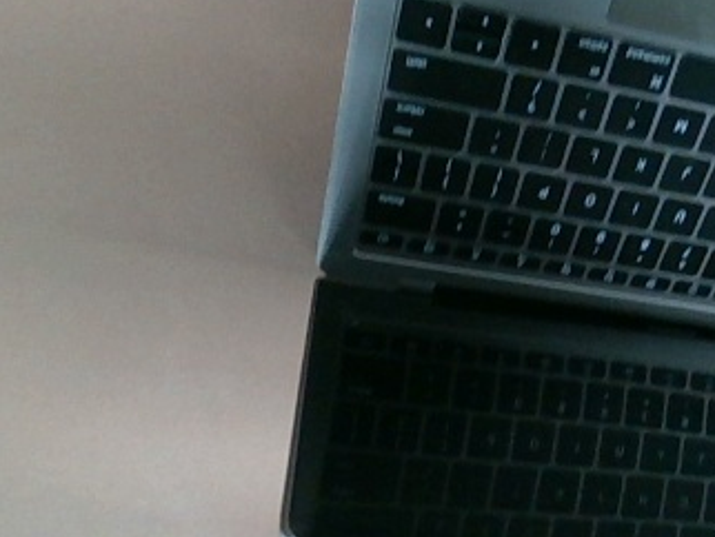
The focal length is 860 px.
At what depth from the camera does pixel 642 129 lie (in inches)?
12.12

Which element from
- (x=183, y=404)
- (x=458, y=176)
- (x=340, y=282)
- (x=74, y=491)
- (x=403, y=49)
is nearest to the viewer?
(x=403, y=49)

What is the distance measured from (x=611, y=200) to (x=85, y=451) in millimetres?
265

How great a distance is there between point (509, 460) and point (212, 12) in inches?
7.16

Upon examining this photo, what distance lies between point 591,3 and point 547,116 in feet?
0.139

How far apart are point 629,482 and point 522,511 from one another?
0.043 m

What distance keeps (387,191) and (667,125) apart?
10.7 centimetres

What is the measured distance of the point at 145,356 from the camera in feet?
1.255

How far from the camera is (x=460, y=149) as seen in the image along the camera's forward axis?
31.6cm

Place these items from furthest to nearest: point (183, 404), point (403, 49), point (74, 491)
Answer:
point (74, 491) → point (183, 404) → point (403, 49)

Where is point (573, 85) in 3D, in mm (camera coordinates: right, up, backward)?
(77, 65, -300)

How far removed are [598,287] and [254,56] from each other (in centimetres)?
16.2

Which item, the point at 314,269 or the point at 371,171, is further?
the point at 314,269

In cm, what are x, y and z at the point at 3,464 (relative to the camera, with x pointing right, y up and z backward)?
(-16.4, -9.2, -42.1)

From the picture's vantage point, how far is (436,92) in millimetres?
305

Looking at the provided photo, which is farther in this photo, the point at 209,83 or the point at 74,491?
the point at 74,491

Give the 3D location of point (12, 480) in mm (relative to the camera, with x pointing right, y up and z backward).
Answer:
(-162, -101, -426)

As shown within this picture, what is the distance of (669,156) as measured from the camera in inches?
12.36

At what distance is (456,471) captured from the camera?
279 millimetres

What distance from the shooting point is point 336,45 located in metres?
0.304

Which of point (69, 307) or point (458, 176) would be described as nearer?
point (458, 176)

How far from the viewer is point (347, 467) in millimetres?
275

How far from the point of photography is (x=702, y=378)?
33.4 cm
